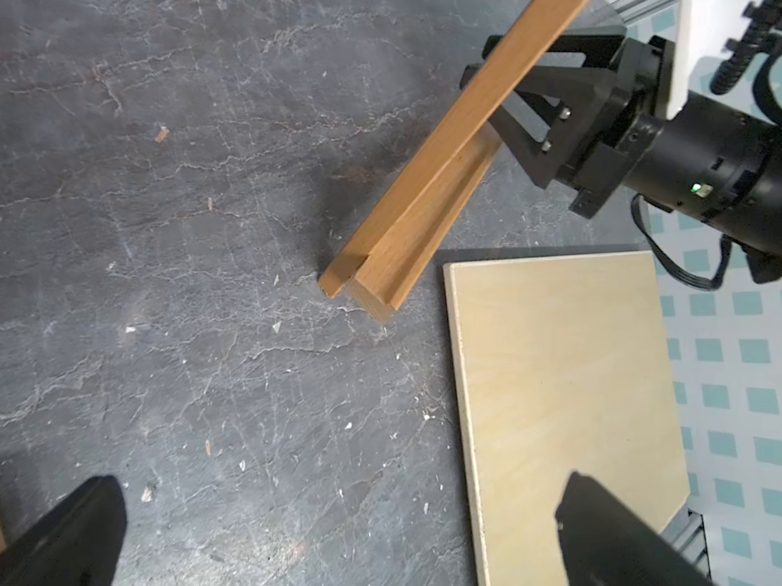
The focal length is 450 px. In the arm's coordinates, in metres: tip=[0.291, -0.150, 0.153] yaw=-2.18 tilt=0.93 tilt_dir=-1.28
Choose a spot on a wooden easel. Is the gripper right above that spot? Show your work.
Wooden easel: at (386, 254)
Where the gripper would land: (135, 423)
Offset right in the picture ≈ 0.099 m
Offset up in the picture ≈ 0.074 m
Picture right, in the arm's axes = (cos(yaw), sin(yaw)) = (cos(-2.18), sin(-2.18)) = (-0.572, -0.820)
Picture up, in the arm's axes = (-sin(yaw), cos(yaw)) = (0.820, -0.572)
Move = offset right × picture right + offset up × picture up = 0.099 × (-0.572, -0.820) + 0.074 × (0.820, -0.572) = (0.004, -0.124) m
Goal = tip + move = (0.291, -0.150) + (0.004, -0.124) = (0.295, -0.274) m
Length of the move = √(0.004² + (-0.124)²) = 0.124 m
Lined up (within 0.02 m)? 0.124 ≥ 0.02, so no
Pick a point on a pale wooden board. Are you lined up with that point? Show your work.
Pale wooden board: at (557, 325)
Where the gripper would land: (135, 423)
Offset right in the picture ≈ 0.373 m
Offset up in the picture ≈ 0.051 m
Picture right, in the arm's axes = (cos(yaw), sin(yaw)) = (cos(-2.18), sin(-2.18)) = (-0.572, -0.820)
Picture up, in the arm's axes = (-sin(yaw), cos(yaw)) = (0.820, -0.572)
Move = offset right × picture right + offset up × picture up = 0.373 × (-0.572, -0.820) + 0.051 × (0.820, -0.572) = (-0.172, -0.335) m
Goal = tip + move = (0.291, -0.150) + (-0.172, -0.335) = (0.119, -0.485) m
Length of the move = √((-0.172)² + (-0.335)²) = 0.377 m
Lined up (within 0.02 m)? 0.377 ≥ 0.02, so no
